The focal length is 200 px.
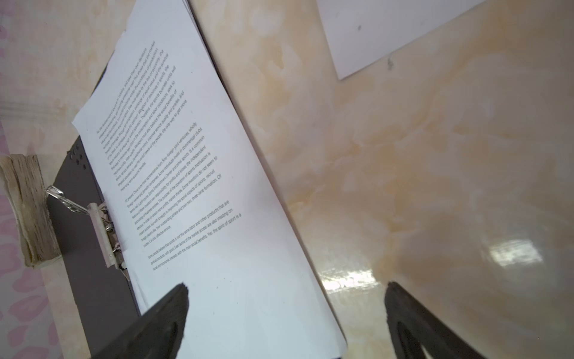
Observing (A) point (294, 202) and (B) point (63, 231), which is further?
(B) point (63, 231)

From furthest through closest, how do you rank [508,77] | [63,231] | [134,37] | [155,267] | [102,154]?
1. [63,231]
2. [102,154]
3. [155,267]
4. [134,37]
5. [508,77]

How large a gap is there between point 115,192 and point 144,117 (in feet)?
0.339

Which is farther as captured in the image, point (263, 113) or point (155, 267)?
point (155, 267)

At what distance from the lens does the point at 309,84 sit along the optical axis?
11.5 cm

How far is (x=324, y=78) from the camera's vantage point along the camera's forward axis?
4.37 inches

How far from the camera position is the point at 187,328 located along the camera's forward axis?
0.662ft

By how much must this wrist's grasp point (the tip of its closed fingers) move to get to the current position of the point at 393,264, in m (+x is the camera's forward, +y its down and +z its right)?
(0.010, -0.009, 0.057)

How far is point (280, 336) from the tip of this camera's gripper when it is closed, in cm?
7.5

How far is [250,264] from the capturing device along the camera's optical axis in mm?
152

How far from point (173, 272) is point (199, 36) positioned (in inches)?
7.87

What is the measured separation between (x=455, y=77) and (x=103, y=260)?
41.2cm

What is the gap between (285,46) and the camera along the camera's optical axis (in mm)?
120

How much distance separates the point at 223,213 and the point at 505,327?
16.5 centimetres

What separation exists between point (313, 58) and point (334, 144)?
0.047m

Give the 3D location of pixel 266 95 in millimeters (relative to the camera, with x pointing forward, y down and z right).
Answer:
(129, -51, -12)

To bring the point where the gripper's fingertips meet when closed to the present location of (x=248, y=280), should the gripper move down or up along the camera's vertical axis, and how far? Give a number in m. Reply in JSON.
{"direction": "down", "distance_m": 0.022}

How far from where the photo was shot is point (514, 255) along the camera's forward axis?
82mm

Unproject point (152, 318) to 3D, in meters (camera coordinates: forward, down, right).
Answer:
(0.072, 0.046, -0.047)

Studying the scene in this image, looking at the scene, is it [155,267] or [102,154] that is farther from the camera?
[102,154]

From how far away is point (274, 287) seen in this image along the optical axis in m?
0.143

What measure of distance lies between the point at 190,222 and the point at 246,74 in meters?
0.127

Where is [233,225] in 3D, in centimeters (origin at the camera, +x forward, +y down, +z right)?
(15.6, 3.3, -4.0)

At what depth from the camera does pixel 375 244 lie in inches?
4.24

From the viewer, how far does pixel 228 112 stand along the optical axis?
144 millimetres

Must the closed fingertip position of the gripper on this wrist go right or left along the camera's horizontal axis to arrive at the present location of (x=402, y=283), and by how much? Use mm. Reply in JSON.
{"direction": "right", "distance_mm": 62}

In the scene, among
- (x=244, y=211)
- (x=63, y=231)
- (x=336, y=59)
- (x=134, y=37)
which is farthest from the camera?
(x=63, y=231)
